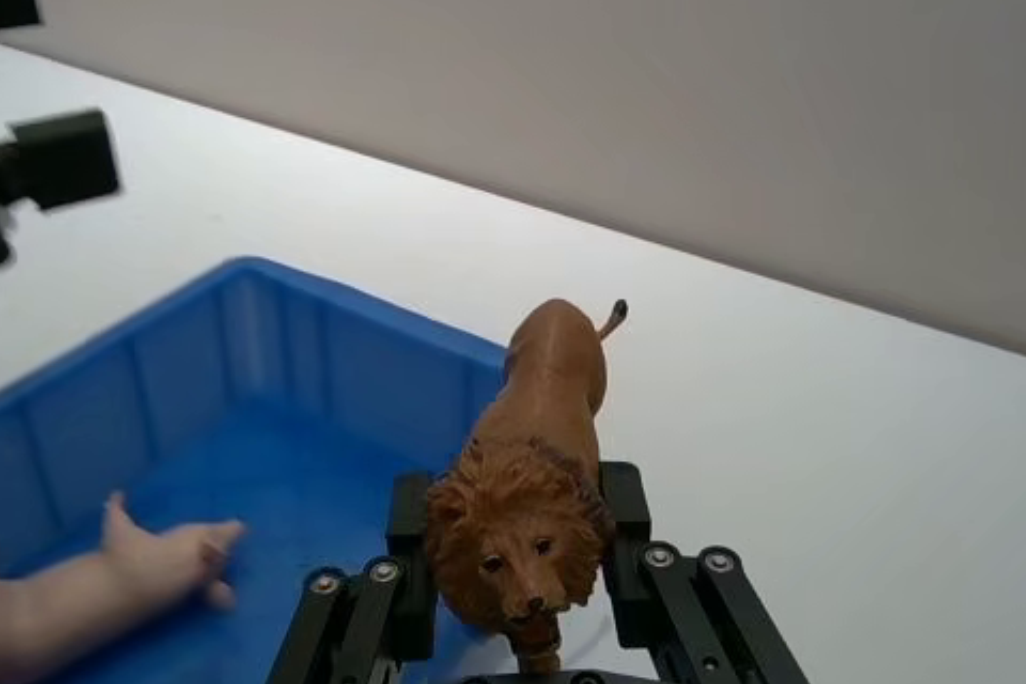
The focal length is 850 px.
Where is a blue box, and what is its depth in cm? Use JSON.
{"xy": [272, 334], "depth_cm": 37.9}
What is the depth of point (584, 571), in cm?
14.1
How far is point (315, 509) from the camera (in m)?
0.343
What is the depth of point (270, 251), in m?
0.512
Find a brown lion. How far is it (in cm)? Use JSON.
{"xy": [537, 477], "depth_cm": 14.6}
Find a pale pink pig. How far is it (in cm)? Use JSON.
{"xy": [80, 599], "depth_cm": 27.2}
